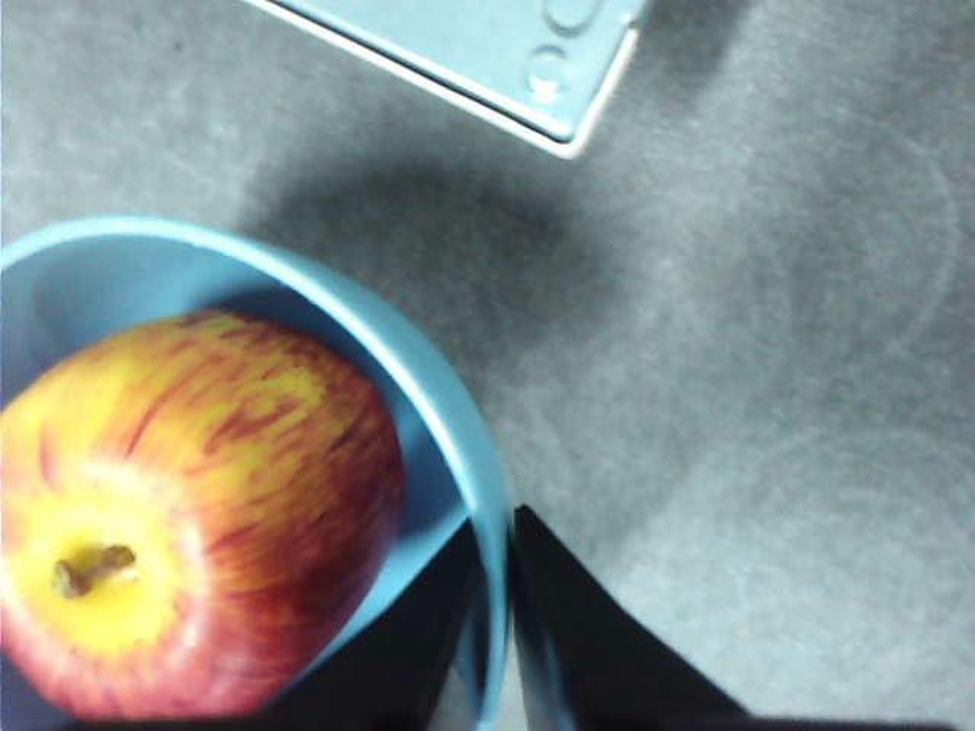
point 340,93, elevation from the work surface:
0 mm.
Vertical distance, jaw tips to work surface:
36 mm.
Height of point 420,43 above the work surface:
44 mm.
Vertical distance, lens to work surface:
148 mm.
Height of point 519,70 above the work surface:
44 mm.
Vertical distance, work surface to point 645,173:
0 mm.
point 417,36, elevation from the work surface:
44 mm.
